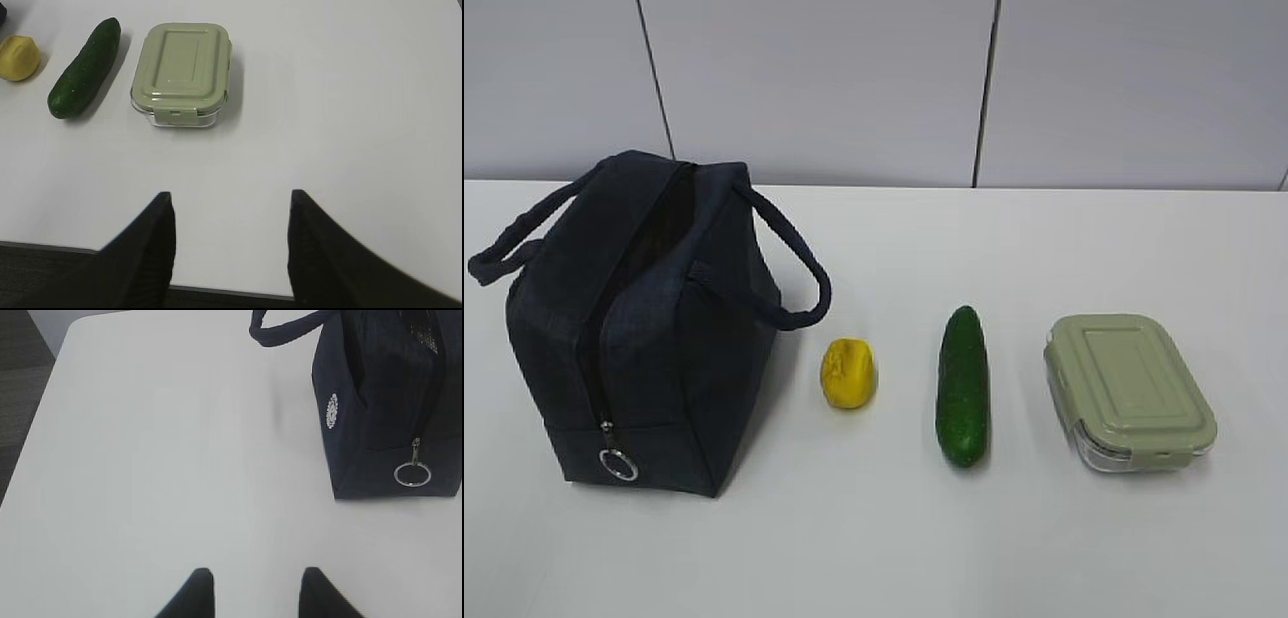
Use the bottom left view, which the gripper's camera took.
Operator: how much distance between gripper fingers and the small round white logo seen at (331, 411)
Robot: About 274 mm
